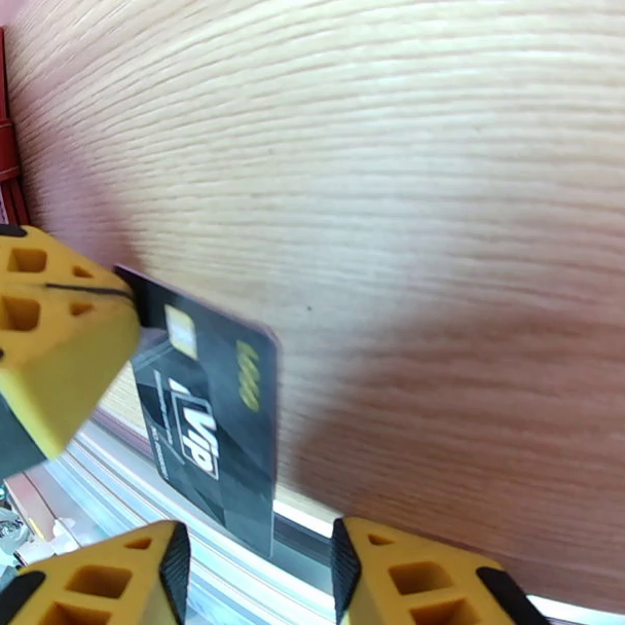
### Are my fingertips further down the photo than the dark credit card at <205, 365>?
yes

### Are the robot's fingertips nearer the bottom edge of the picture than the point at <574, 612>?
no

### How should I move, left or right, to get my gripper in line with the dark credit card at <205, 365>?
left

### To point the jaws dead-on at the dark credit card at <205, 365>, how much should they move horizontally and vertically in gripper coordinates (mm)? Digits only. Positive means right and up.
-14, 32

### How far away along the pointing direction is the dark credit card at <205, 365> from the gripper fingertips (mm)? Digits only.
24

